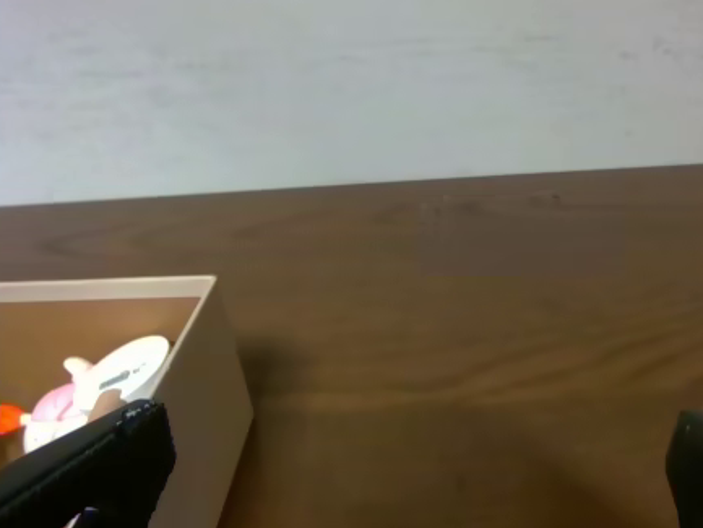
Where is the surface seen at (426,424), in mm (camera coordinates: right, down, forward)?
(46, 96, 314)

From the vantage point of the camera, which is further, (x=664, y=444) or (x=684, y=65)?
(x=684, y=65)

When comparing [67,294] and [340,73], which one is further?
[340,73]

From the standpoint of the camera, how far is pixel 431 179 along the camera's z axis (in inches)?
24.38

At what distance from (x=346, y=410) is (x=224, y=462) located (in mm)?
81

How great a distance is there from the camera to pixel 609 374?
0.328 metres

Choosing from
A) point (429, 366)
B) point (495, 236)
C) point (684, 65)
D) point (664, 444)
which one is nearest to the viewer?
point (664, 444)

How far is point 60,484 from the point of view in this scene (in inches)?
2.94

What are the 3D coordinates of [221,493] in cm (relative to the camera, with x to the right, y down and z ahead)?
(-6.5, 11.7, 27.9)

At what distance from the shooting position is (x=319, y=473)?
296 mm

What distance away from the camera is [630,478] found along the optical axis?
265mm

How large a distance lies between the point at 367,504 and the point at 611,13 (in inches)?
20.45

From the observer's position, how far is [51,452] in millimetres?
79

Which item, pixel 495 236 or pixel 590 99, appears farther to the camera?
pixel 590 99

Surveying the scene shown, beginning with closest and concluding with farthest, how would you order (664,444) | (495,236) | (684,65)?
1. (664,444)
2. (495,236)
3. (684,65)

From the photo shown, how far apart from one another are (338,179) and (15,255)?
0.335 metres

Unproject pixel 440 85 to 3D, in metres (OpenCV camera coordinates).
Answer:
(0.098, -0.193, 0.559)

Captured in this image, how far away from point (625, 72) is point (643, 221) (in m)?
0.176

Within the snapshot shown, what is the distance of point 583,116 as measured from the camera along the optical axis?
1.863ft

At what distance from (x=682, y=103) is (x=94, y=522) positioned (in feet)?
2.180

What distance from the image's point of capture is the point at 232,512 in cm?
28.3

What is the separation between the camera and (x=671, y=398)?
0.305m

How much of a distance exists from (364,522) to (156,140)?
1.582 feet
